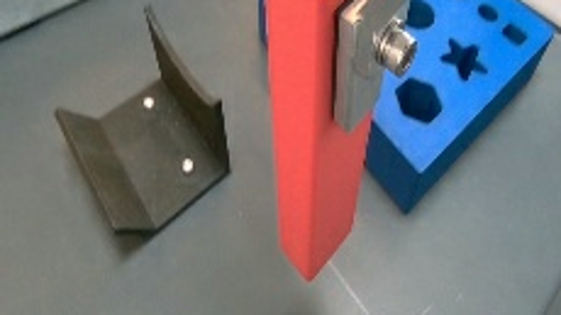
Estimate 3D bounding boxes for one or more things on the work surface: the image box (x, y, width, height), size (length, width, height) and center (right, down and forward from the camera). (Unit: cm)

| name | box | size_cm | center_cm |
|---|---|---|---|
| black plastic bracket | [56, 7, 173, 227] | [11.8, 10.4, 5.9] | [-12.2, -1.7, 34.6] |

